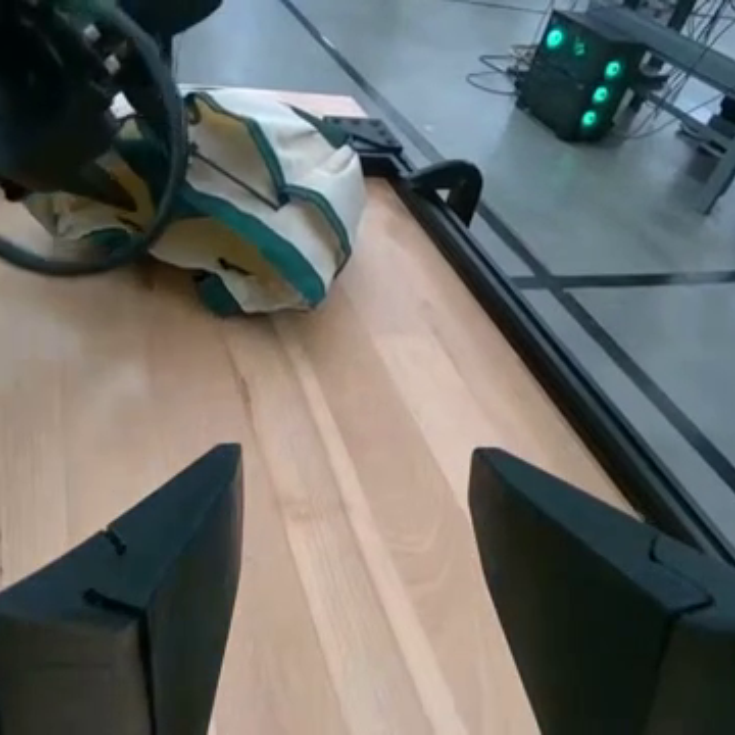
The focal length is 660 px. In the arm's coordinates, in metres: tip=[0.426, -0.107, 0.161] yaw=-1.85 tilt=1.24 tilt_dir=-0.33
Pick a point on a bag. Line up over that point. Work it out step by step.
Bag: at (286, 209)
Spot straight below the gripper: below the image
Gap right in the image ≈ -0.005 m
Gap up in the image ≈ 0.295 m
Image right, in the arm's axes = (cos(yaw), sin(yaw)) = (cos(-1.85), sin(-1.85)) = (-0.276, -0.961)
Image up, in the arm's axes = (-sin(yaw), cos(yaw)) = (0.961, -0.276)
Move = gap right · image right + gap up · image up = -0.005 · (-0.276, -0.961) + 0.295 · (0.961, -0.276) = (0.285, -0.077) m
Goal = tip + move = (0.426, -0.107) + (0.285, -0.077) = (0.711, -0.184) m
Distance to move = √(0.285² + (-0.077)²) = 0.295 m
Lined up before the move (within 0.02 m)? 0.295 ≥ 0.02, so no
